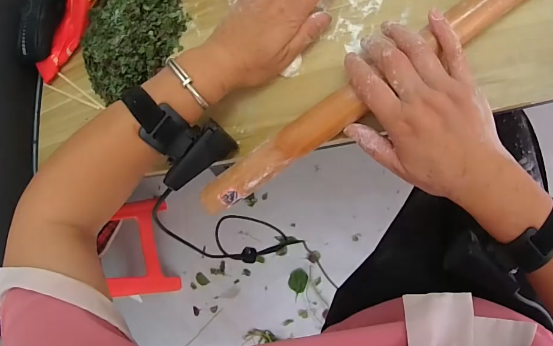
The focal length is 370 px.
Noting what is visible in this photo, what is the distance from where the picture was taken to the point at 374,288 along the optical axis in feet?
1.554

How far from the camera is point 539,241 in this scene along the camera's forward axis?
231mm

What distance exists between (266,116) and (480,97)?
0.636 feet

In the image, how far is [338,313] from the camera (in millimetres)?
497

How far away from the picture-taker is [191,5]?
0.402 m

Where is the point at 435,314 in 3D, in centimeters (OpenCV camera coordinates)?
(11.6, 11.2, 24.9)

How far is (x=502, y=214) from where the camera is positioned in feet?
0.795

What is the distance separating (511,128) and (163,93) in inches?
14.73

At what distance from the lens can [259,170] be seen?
0.318 metres

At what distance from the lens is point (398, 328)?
0.850ft

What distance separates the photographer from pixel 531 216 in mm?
233

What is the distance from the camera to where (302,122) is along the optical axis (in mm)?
299

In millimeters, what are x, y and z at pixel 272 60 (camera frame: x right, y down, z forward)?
(-4, -99, 317)

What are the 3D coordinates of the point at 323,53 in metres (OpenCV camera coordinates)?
(0.043, -0.109, 0.326)
